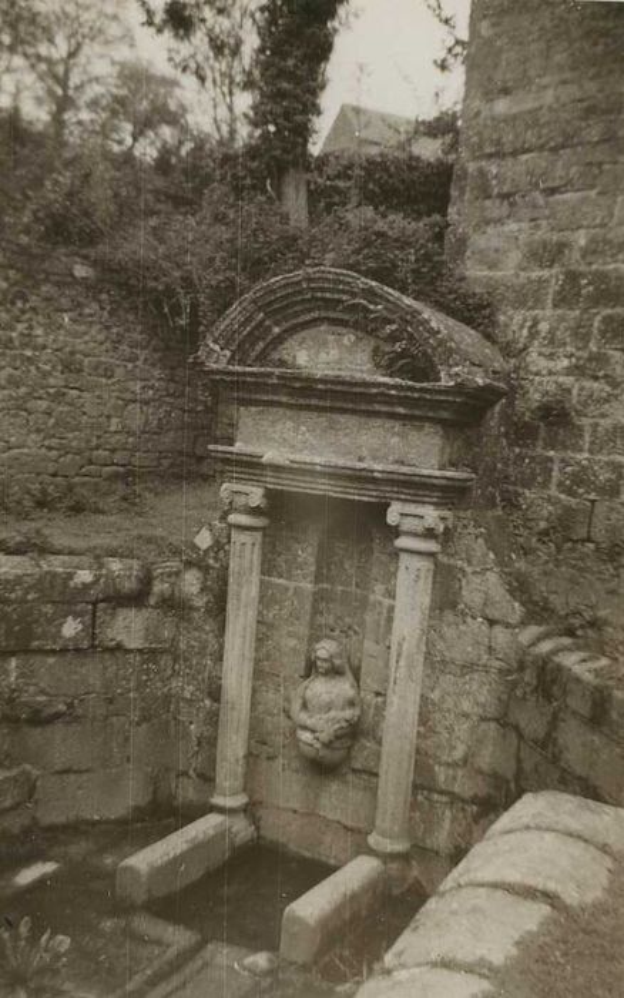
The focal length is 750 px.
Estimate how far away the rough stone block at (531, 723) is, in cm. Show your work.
Endpoints: (532, 697), (532, 741)
Real span: about 23.3 cm
Apparent span = 741 - 697 = 44 px
Depth = focal length * real span / apparent span = 750 * 23.3 / 44 = 397.2 cm
